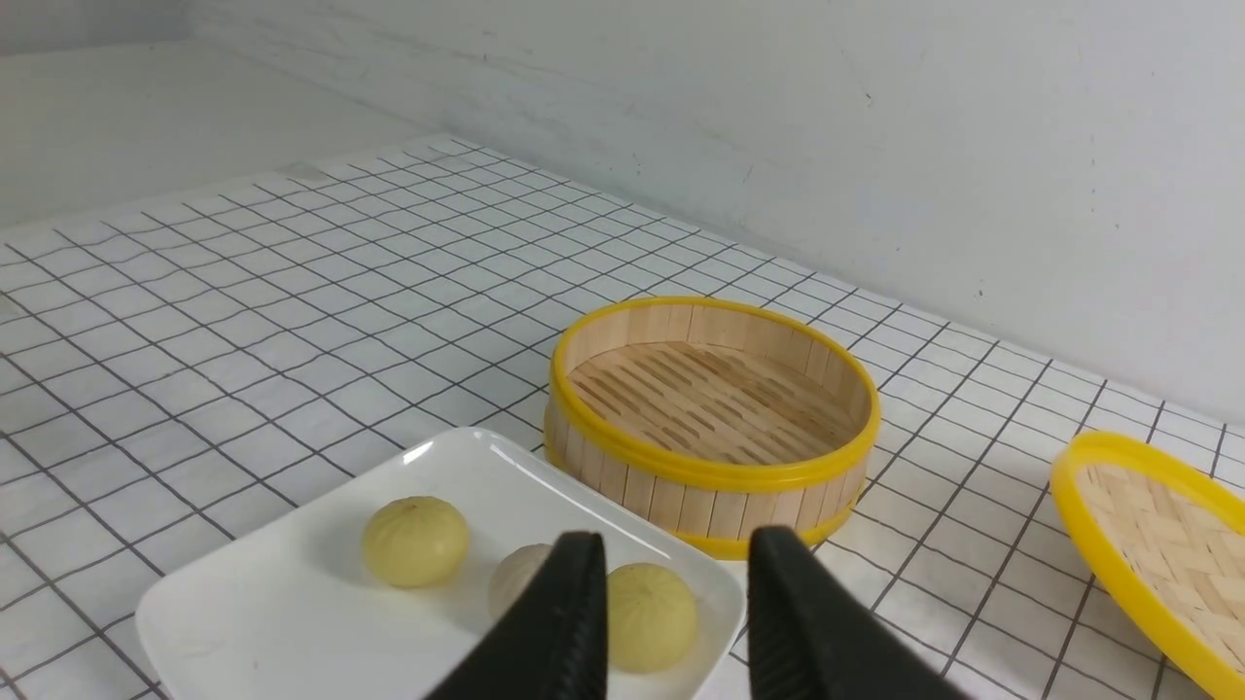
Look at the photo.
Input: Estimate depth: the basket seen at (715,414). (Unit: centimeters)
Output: Roughly 61.3 centimeters
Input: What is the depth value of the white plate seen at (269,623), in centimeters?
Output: Roughly 44.6 centimeters
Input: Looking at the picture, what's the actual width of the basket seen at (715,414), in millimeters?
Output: Roughly 223 millimeters
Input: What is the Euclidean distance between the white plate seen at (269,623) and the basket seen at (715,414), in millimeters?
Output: Roughly 306 millimeters
